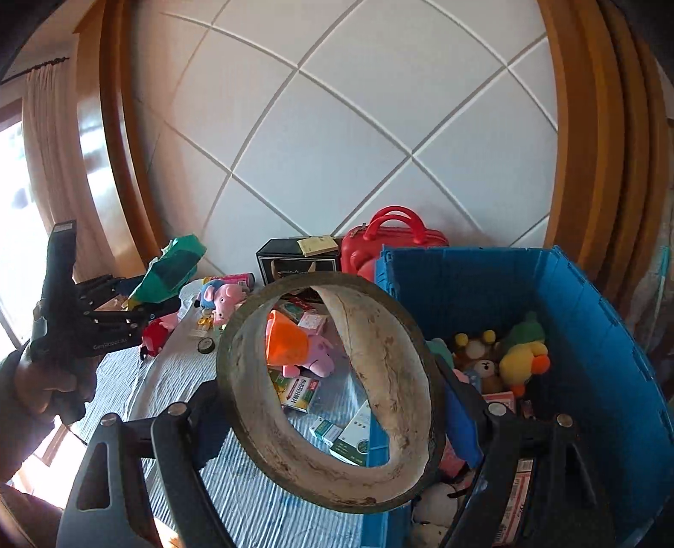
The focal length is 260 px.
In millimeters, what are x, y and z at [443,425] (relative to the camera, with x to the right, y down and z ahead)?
(40, 56, 80)

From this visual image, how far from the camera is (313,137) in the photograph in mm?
719

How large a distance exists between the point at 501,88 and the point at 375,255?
2.081ft

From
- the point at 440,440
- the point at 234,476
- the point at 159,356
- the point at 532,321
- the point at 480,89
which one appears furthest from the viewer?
the point at 159,356

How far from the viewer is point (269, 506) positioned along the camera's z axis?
338mm

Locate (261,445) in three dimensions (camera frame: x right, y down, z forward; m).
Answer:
(-0.030, 0.068, 0.085)

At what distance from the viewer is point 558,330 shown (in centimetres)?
39.4

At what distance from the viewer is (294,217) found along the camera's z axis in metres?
0.879

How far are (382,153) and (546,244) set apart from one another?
1.868 ft

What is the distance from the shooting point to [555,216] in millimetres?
541

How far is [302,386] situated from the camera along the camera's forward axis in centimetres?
57.3

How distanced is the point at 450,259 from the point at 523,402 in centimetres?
38.2

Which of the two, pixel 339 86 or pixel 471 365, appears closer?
pixel 471 365

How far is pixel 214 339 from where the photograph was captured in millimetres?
752

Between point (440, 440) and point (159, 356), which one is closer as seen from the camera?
point (440, 440)

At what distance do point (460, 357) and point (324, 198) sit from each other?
23.93 inches

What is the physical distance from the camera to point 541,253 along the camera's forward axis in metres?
0.459
